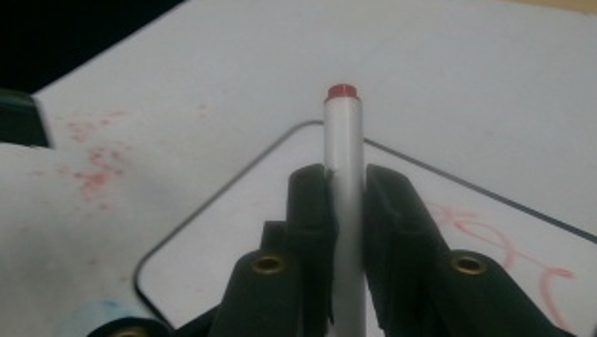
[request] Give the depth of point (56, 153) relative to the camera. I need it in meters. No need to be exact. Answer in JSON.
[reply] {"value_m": 0.35}
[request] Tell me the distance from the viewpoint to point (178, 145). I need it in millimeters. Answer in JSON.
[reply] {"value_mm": 315}
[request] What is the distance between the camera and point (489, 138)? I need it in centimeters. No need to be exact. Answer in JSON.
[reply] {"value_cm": 25}
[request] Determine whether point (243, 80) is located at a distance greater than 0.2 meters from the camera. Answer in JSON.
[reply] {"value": true}
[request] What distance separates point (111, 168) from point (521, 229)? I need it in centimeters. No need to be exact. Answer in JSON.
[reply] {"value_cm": 28}
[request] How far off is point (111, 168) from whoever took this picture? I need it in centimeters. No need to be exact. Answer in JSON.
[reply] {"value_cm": 31}
